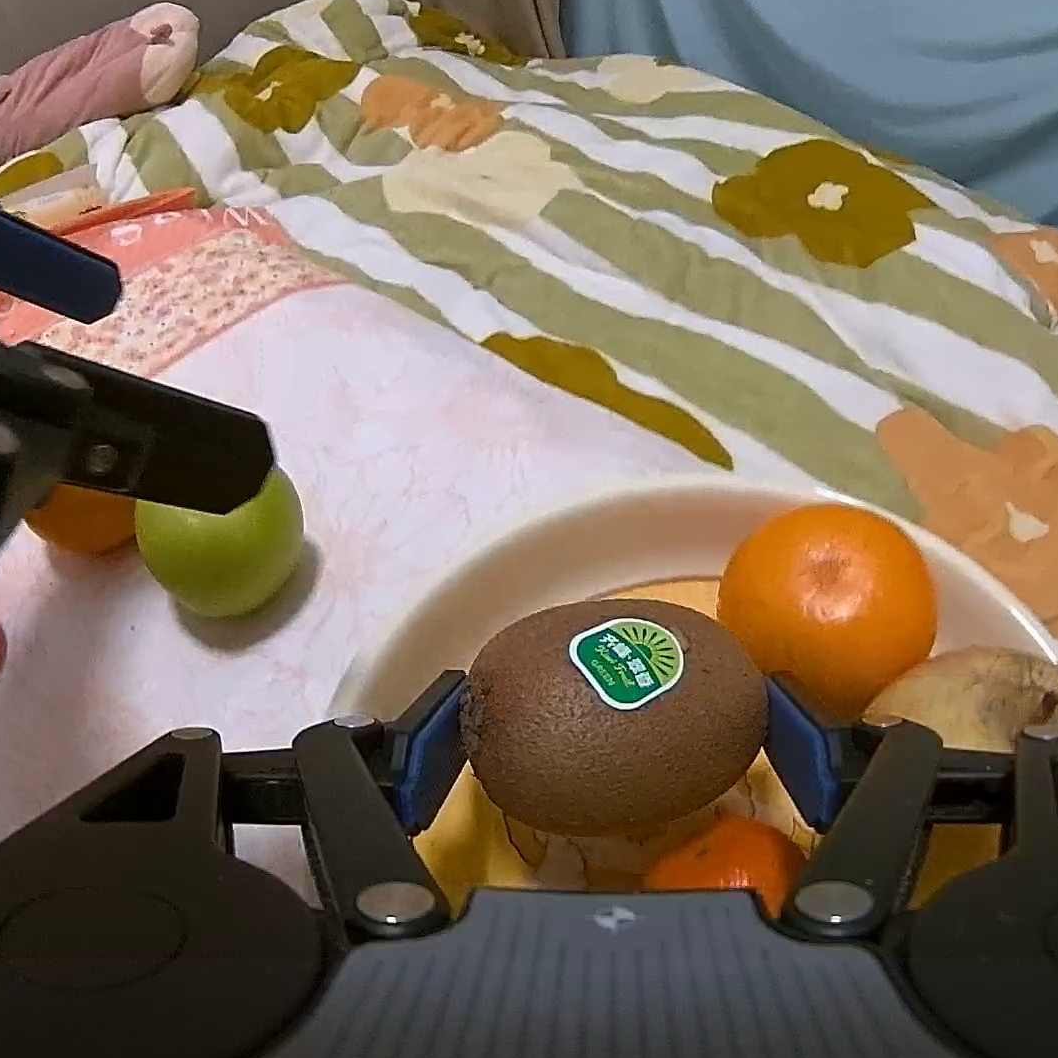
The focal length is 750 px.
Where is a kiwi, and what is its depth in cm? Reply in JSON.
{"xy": [620, 744], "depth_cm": 11.7}
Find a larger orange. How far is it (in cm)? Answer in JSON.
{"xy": [826, 591], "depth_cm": 17.7}
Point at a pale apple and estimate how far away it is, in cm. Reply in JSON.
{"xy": [226, 564], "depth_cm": 18.7}
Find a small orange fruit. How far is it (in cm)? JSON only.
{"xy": [81, 519], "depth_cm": 20.1}
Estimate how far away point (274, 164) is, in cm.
88.1
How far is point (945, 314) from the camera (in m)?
0.637
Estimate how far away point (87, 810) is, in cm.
6.1
